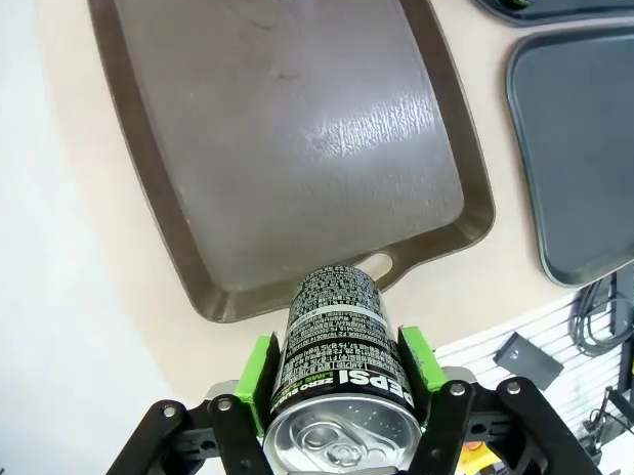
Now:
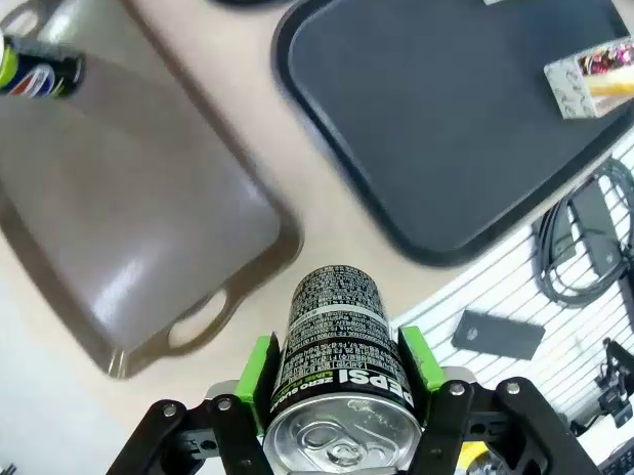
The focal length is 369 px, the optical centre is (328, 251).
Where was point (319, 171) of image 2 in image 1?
[506, 174]
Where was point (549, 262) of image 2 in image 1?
[588, 310]
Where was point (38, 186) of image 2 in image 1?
[196, 68]
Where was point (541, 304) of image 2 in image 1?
[566, 344]
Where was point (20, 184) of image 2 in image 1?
[168, 57]
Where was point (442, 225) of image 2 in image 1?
[568, 252]
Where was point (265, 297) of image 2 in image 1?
[417, 270]
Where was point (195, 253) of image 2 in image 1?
[370, 206]
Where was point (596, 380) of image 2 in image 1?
[584, 423]
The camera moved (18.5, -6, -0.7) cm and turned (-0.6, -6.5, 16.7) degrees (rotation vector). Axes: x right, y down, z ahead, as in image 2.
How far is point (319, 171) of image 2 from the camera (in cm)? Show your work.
Same point in image 1: (506, 174)
Lens distortion: too large to triangulate
Estimated depth ≈ 31.0 cm
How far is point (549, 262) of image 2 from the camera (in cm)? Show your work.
Same point in image 1: (588, 310)
Lens distortion: too large to triangulate
Estimated depth ≈ 47.2 cm
